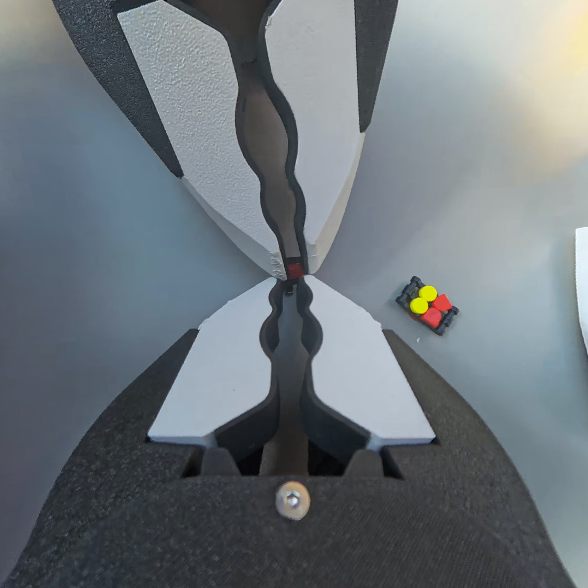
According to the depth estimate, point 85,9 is eight centimetres from the camera.
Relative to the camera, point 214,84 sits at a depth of nine centimetres.
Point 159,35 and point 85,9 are two centimetres apart.
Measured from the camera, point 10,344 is thirteen centimetres away.
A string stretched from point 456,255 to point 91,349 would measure nineteen centimetres.
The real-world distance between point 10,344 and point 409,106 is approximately twenty-five centimetres.
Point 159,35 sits eight centimetres from the camera.
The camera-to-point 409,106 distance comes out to seventeen centimetres.
